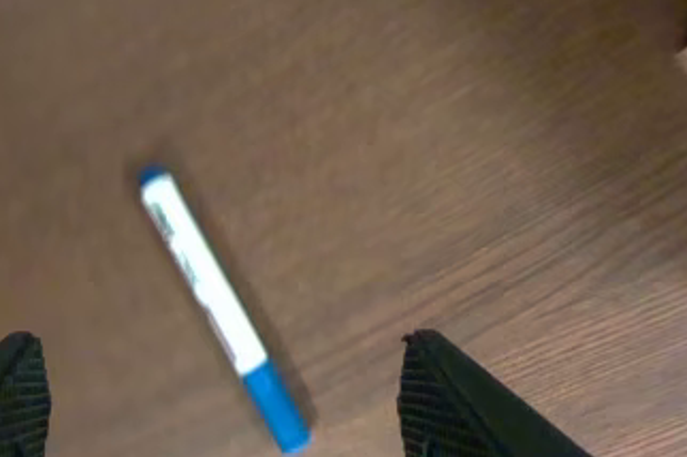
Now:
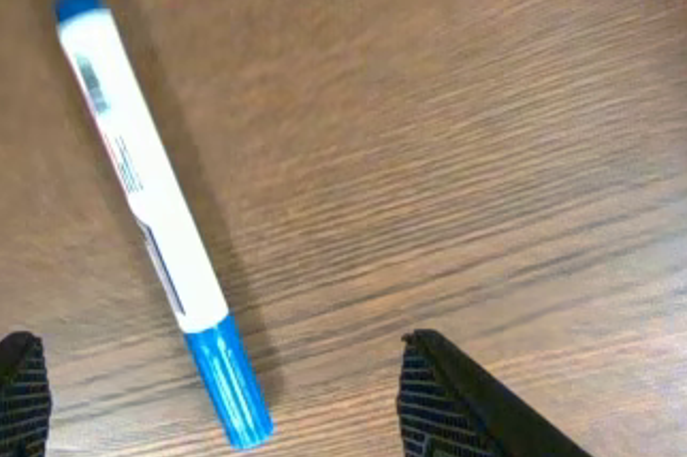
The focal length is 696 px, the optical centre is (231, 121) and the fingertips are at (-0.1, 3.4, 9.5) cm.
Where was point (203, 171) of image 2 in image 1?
[239, 267]
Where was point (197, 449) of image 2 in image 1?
out of view
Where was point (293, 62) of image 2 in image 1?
[284, 188]
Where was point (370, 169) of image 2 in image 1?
[344, 250]
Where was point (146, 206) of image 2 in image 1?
[205, 292]
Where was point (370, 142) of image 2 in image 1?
[340, 231]
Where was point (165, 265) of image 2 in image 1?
[221, 331]
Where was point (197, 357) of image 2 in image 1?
[253, 395]
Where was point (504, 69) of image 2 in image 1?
[415, 170]
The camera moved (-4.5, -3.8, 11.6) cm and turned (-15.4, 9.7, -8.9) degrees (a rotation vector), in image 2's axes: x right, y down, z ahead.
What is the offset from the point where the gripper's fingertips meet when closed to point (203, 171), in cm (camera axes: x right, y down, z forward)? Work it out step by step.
Match in image 1: (239, 267)
Lens distortion: small
Corrected for the turn = (239, 267) rotated by (15.4, -9.7, 8.9) degrees = (113, 69)
Parallax in y = 69 - 171 = -102 px
Pixels from centre = 69 - 121 = -52 px
Depth = (focal length * move down - pixels from centre * move ahead) / parallax = (696 * (-3.8) - (-52) * 11.6) / (-102) = (-2644.8 - (-603.2)) / (-102) = -2041.6 / (-102) = 20.0 cm
Right of the camera = (x - centre x) * depth / focal length = (203 - 231) * 20.0 / 696 = -0.8 cm
Down from the camera = (y - centre y) * depth / focal length = (171 - 121) * 20.0 / 696 = 1.4 cm
Offset = (right, down, depth) - fingertips = (-0.8, 1.4, 20.0) - (-0.1, 3.4, 9.5) = (-0.7, -2.0, 10.5) cm
Between the fingers? no
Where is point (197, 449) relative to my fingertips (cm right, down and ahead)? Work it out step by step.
Match in image 1: out of view, so can't triangulate
Depth by eye: about 21.6 cm
Right of the camera = (x - centre x) * depth / focal length = (197 - 231) * 21.6 / 696 = -1.1 cm
Down from the camera = (y - centre y) * depth / focal length = (449 - 121) * 21.6 / 696 = 10.2 cm
Offset = (right, down, depth) - fingertips = (-1.1, 10.2, 21.6) - (-0.1, 3.4, 9.5) = (-1.0, 6.8, 12.1) cm
Between the fingers? no
